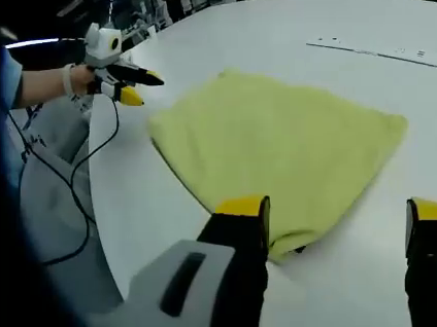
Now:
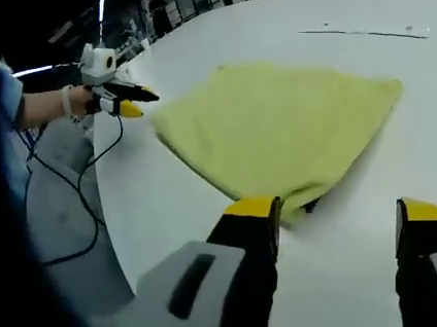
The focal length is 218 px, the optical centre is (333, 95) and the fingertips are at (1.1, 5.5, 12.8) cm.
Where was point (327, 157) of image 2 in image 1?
[322, 200]
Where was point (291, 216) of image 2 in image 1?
[279, 256]
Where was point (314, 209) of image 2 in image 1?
[305, 249]
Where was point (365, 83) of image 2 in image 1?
[368, 115]
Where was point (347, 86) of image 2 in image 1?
[350, 116]
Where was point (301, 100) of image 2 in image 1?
[300, 127]
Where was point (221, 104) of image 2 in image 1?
[217, 117]
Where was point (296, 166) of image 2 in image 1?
[289, 203]
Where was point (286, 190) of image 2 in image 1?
[276, 234]
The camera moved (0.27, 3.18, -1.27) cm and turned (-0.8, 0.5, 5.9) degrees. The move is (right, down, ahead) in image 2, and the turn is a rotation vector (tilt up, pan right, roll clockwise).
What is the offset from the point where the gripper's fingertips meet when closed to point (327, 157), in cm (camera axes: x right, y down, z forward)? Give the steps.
Match in image 1: (322, 200)
Lens distortion: too large to triangulate
Depth: about 18.4 cm
Right of the camera: about -0.6 cm
Down from the camera: about 5.4 cm
Offset = (right, down, depth) - fingertips = (-0.6, 5.4, 18.4) - (1.1, 5.5, 12.8) = (-1.7, -0.1, 5.6) cm
Would closing now pinch that exact spot? no
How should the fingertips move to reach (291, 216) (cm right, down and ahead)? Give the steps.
Match in image 1: (279, 256)
Lens distortion: too large to triangulate
Depth: about 14.8 cm
Right of the camera: about -3.3 cm
Down from the camera: about 9.4 cm
Offset = (right, down, depth) - fingertips = (-3.3, 9.4, 14.8) - (1.1, 5.5, 12.8) = (-4.4, 3.9, 2.0) cm
Would closing now pinch that exact spot? no
